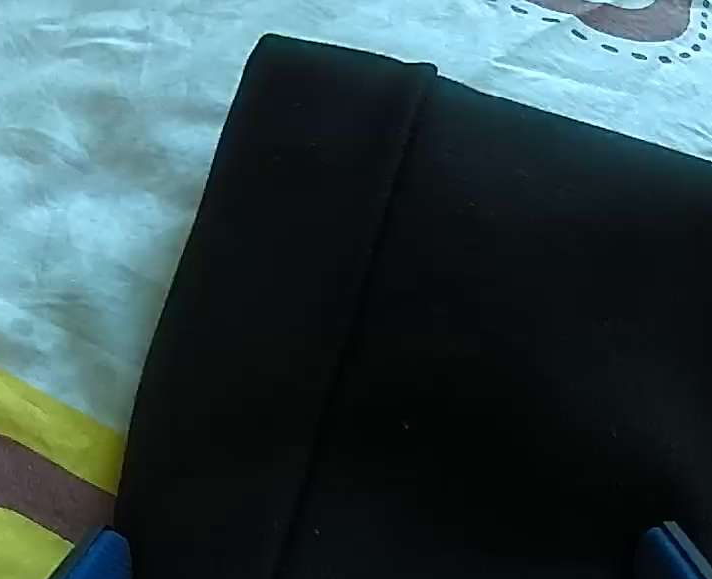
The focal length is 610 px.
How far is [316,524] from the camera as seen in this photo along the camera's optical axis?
99 millimetres

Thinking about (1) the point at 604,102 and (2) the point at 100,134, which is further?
(1) the point at 604,102

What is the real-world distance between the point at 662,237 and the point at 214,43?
0.425 feet

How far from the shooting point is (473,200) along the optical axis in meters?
0.112

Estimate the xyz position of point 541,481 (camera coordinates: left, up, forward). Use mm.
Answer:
(-33, -33, 101)

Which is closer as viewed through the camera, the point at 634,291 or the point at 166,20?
the point at 634,291

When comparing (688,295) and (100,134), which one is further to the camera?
(100,134)

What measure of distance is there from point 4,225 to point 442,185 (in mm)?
102

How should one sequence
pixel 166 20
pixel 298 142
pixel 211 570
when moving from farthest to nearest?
pixel 166 20 → pixel 298 142 → pixel 211 570

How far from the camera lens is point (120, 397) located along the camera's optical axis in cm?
11.6

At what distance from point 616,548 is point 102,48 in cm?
18.2

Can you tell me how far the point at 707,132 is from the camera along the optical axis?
184 millimetres

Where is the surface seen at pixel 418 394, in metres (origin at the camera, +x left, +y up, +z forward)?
(-0.011, -0.018, 0.104)

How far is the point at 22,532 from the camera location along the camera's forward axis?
10.0cm

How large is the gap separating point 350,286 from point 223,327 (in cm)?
2.5

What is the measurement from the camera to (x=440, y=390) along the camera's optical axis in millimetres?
104

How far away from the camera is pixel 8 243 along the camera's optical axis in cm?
12.9

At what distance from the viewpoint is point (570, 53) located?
7.44 inches

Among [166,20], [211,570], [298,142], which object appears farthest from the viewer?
[166,20]

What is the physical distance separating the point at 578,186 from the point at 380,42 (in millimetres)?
88

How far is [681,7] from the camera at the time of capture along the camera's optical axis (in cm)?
22.5

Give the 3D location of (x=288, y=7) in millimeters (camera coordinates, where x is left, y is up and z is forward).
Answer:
(21, 88, 178)

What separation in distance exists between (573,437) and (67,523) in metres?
0.096
